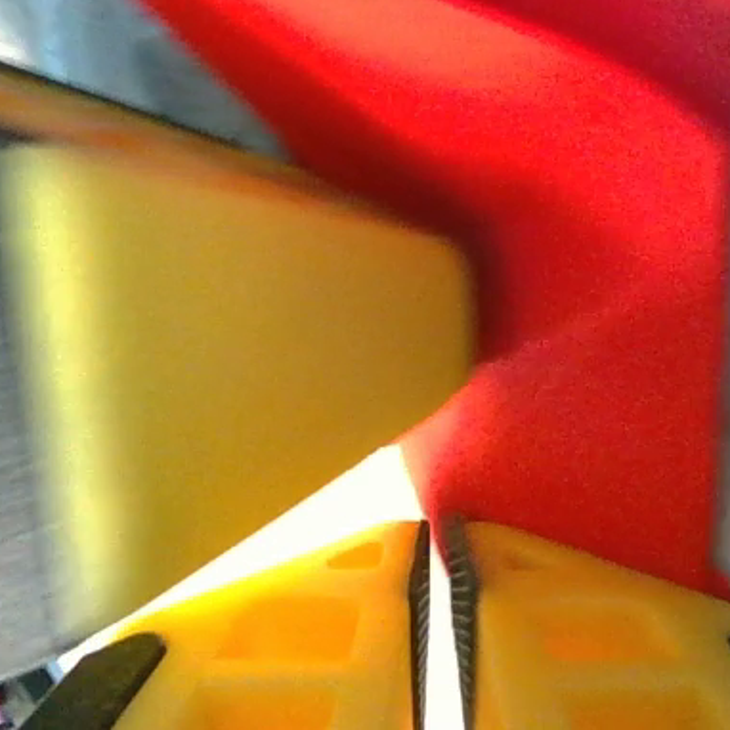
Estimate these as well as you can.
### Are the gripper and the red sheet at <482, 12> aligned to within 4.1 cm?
No.

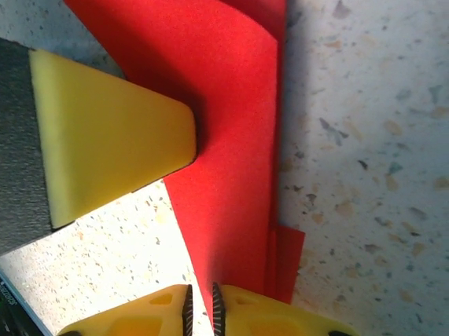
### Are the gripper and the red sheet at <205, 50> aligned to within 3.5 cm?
No.

